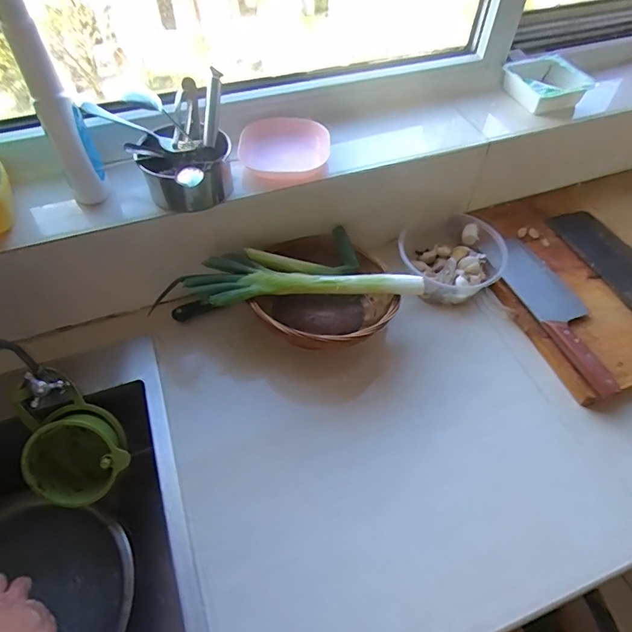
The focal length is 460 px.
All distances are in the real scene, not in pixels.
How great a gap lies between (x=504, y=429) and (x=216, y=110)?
0.574 m

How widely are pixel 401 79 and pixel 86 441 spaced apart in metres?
0.763

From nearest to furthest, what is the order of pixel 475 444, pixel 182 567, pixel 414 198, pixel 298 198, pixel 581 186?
pixel 182 567 → pixel 475 444 → pixel 298 198 → pixel 414 198 → pixel 581 186

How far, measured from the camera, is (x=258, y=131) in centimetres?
66.8

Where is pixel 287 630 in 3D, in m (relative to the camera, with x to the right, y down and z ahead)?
(-0.029, 0.326, 0.471)

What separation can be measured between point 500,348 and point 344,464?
28.8cm

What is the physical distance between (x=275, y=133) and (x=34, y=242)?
1.172 ft

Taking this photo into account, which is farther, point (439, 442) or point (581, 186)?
point (581, 186)

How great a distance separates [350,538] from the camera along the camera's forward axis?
0.528 metres

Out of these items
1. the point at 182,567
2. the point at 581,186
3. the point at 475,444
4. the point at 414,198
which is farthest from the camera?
the point at 581,186

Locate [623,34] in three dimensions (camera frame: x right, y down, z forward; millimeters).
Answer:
(578, -529, 855)

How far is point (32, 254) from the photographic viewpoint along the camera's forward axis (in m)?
0.600

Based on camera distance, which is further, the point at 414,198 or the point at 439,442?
the point at 414,198

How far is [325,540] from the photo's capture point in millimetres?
526

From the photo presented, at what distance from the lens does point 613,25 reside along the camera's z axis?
0.849 m

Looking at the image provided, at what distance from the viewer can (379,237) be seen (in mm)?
777

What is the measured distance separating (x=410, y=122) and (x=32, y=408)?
760 mm

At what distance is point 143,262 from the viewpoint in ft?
2.280

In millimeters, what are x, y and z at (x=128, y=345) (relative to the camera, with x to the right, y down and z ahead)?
(-282, 44, 684)

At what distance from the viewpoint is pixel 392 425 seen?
1.999 ft

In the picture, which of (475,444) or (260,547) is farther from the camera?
(475,444)

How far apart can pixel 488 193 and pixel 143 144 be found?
0.564 metres

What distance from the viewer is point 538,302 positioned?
2.274 ft
